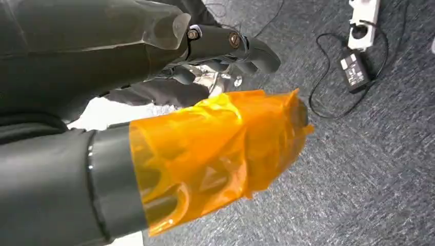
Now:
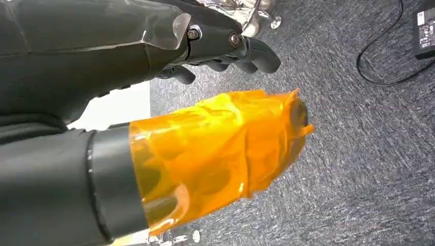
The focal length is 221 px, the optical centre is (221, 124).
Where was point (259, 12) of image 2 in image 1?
[222, 75]
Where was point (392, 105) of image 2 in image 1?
[346, 134]
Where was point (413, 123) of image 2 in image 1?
[367, 146]
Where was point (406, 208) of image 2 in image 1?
[386, 225]
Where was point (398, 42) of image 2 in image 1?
[335, 83]
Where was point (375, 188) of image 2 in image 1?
[355, 212]
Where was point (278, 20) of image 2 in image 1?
[240, 79]
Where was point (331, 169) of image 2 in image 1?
[314, 202]
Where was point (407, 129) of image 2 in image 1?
[364, 152]
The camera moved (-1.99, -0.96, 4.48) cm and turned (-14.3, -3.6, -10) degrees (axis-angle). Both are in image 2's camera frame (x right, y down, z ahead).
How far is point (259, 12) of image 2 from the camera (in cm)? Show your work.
Match in image 1: (222, 75)
Lens distortion: small
Without the rotation = (222, 75) rotated by (14.3, 3.6, 10) degrees = (251, 15)
Parallax in x = 251 - 259 = -8 px, too small to triangulate
Depth by eye ≈ 68.6 cm
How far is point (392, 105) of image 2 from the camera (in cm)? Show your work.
Match in image 1: (346, 134)
Lens distortion: small
Without the rotation = (346, 134) rotated by (14.3, 3.6, 10) degrees = (367, 102)
Parallax in x = 367 - 392 = -25 px
Pixels from centre = 367 - 221 = 146 px
Depth = (focal length * move right - pixels from centre * move ahead) / parallax = (221 * (-1.99) - 146 * 4.48) / (-25) = (-439.79 - 654.08) / (-25) = -1093.87 / (-25) = 43.8 cm
